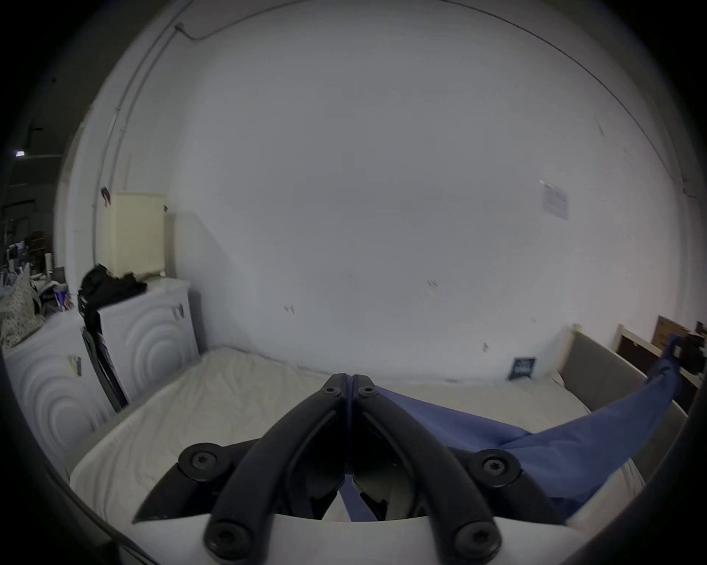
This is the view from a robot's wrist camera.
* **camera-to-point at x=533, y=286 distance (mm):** 811
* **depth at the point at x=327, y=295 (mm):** 946
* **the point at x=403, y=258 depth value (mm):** 875
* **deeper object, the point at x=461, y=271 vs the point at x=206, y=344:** point at x=206, y=344
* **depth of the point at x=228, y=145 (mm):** 858
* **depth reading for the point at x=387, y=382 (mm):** 917
